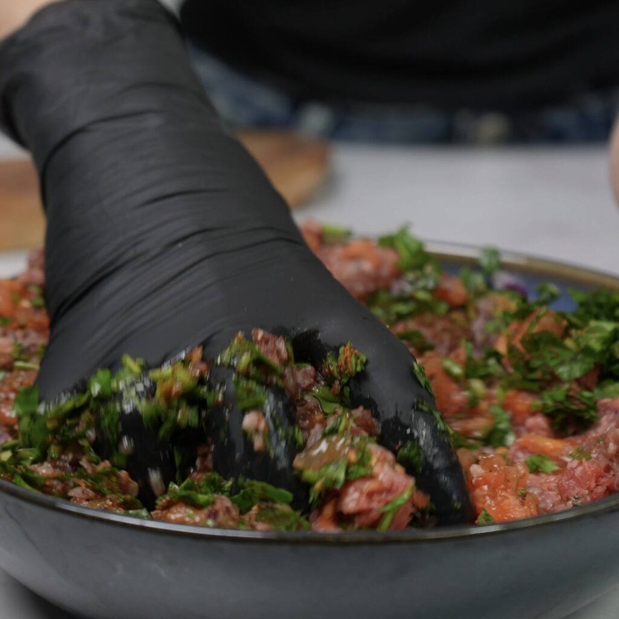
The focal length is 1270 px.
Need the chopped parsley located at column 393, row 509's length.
approximately 17mm
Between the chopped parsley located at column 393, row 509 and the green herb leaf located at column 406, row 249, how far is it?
approximately 220mm
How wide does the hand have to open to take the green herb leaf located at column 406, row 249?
approximately 15mm
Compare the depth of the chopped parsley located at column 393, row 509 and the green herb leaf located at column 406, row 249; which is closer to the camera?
the chopped parsley
